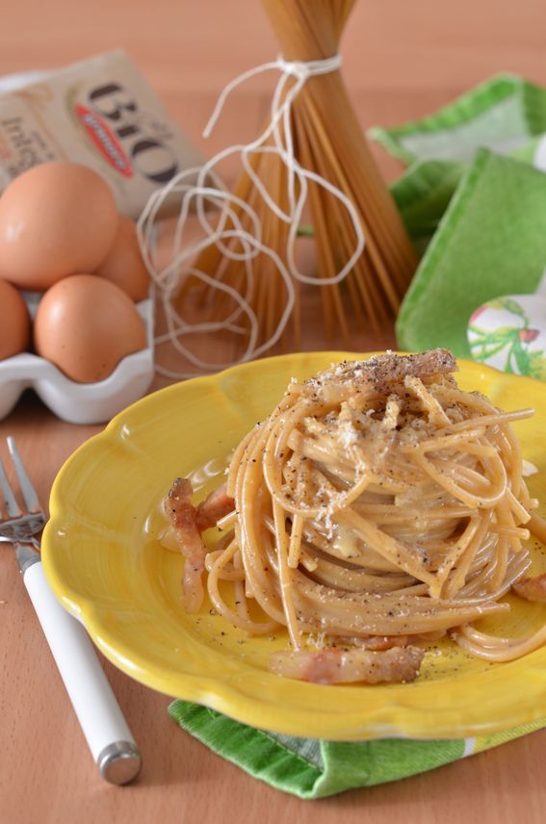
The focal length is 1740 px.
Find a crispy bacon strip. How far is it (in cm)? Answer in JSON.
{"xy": [350, 664], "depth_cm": 54.2}
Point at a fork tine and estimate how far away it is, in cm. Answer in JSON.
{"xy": [22, 478], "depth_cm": 65.9}
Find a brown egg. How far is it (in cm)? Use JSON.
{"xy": [87, 327], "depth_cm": 69.8}
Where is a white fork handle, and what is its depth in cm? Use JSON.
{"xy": [85, 683], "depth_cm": 54.9}
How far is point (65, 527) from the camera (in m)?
0.584
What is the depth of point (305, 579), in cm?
58.4
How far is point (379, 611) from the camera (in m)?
0.569
